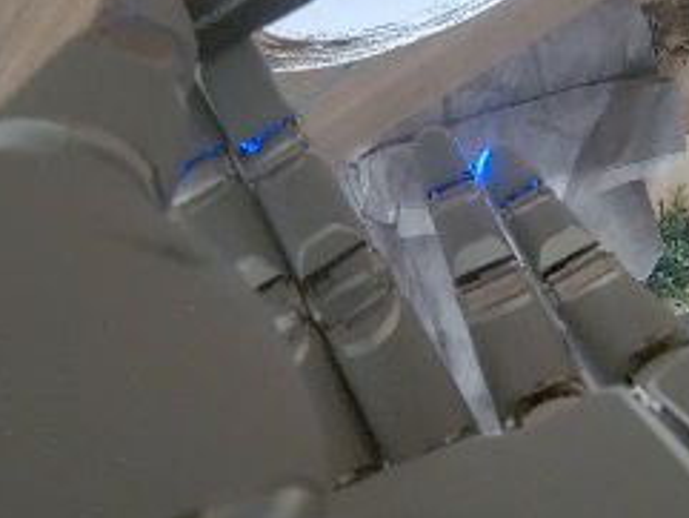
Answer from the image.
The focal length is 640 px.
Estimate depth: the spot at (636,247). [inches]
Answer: Approx. 24 in.
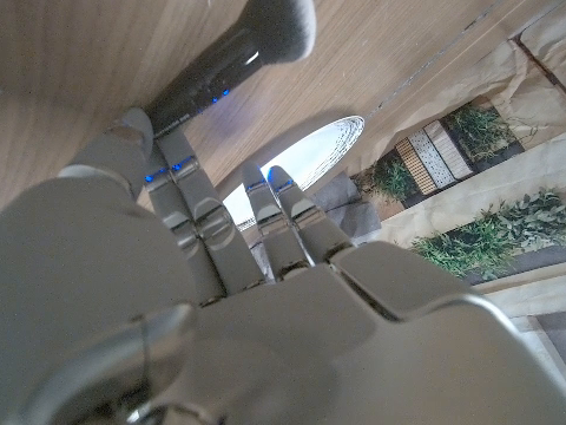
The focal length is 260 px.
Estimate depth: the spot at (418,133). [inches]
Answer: Approx. 24 in.
